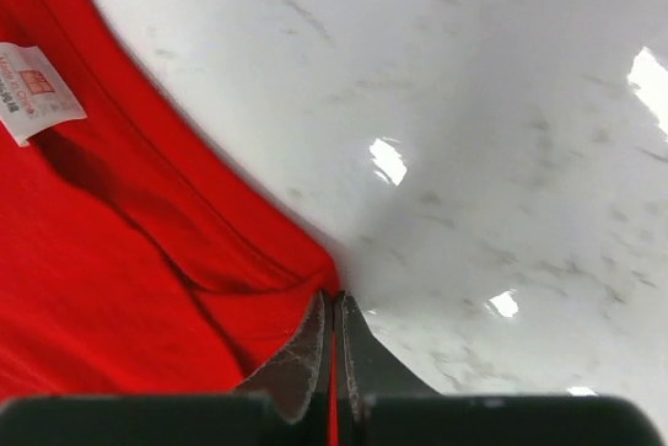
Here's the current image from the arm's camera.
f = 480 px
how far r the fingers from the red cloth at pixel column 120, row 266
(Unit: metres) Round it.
Distance is 0.08 m.
